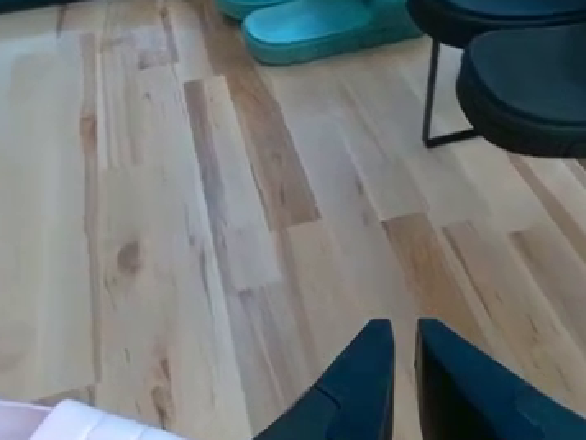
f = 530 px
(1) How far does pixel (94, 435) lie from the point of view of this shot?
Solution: 0.279 m
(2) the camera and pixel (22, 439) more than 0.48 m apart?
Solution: nope
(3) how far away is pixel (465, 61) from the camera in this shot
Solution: 0.264 m
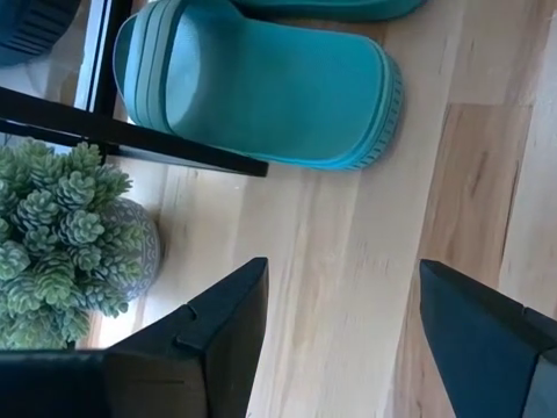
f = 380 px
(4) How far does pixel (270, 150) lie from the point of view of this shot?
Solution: 0.239 m
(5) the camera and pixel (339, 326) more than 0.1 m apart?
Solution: yep
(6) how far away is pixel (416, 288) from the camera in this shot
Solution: 0.201 m
